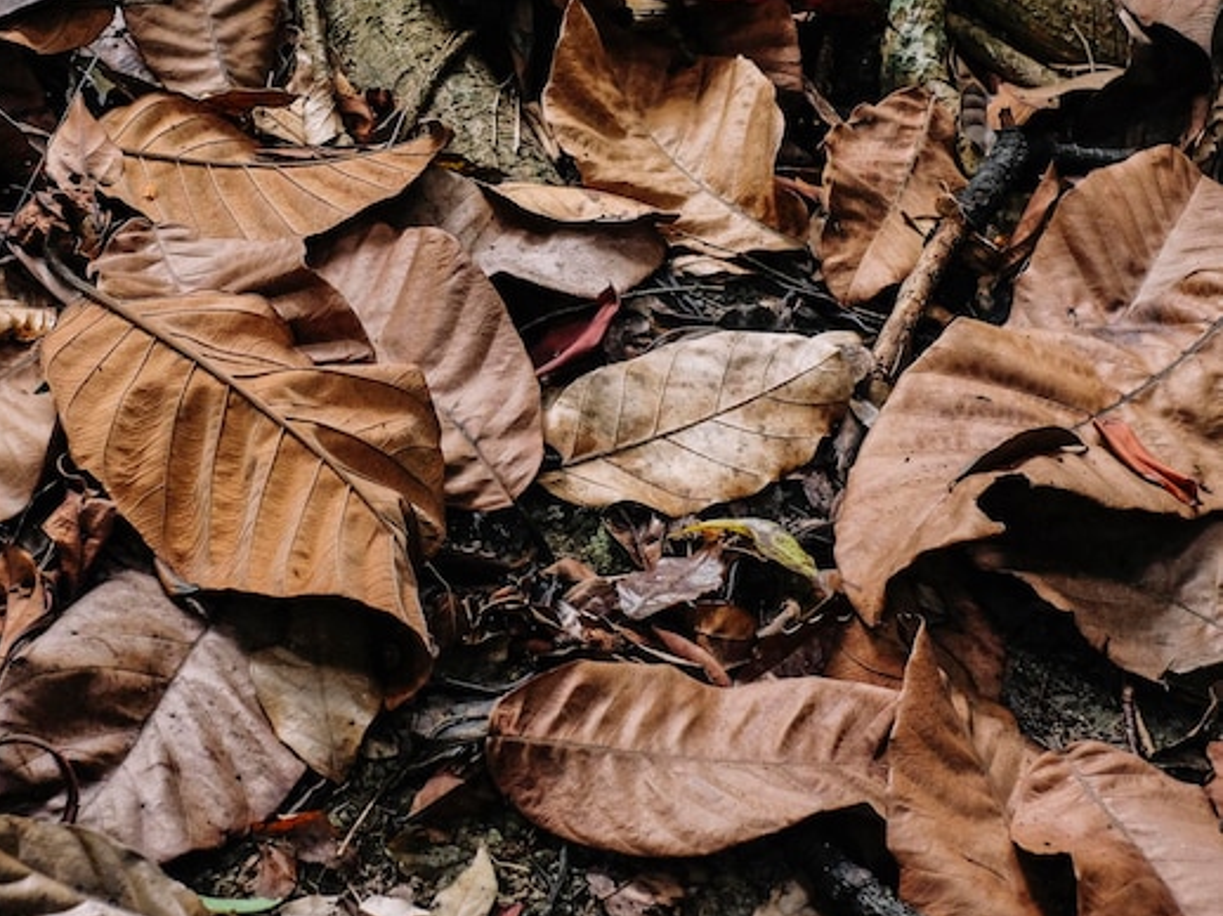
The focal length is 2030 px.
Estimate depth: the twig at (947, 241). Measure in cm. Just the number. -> 116.8
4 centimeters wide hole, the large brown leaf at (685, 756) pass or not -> no
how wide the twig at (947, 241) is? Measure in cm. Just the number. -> 1.6
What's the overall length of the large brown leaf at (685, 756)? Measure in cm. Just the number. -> 18.9
